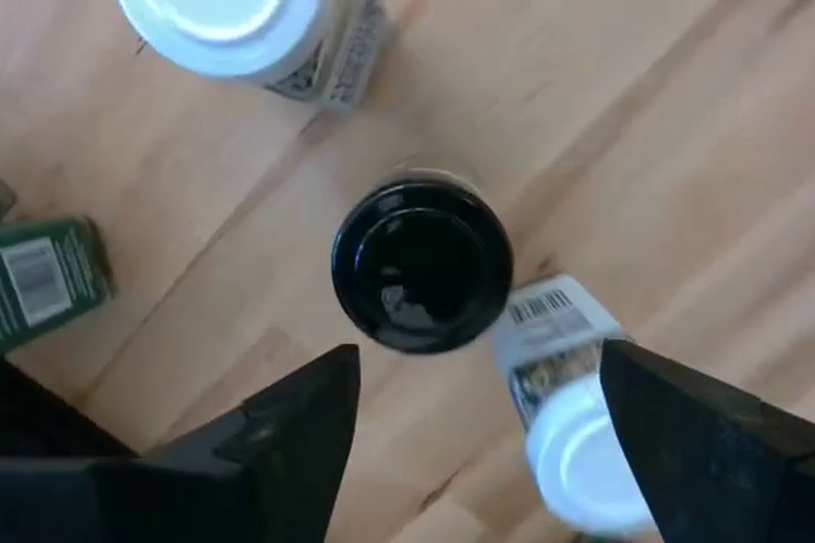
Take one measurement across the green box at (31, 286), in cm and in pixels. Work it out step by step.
Real size ≈ 4.3 cm
Edge pixels: (8, 225), (49, 331)
Apparent size = √((49 - 8)² + (331 - 225)²) = 114 px
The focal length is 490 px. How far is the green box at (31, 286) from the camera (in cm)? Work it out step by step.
Depth = focal length × real size / apparent size = 490 × 4.3 / 114 = 18.5 cm
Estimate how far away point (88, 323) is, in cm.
23.8
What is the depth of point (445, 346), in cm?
12.5
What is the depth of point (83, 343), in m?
0.24
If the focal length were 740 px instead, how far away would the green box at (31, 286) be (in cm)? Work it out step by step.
Depth = focal length × real size / apparent size = 740 × 4.3 / 114 = 27.9 cm
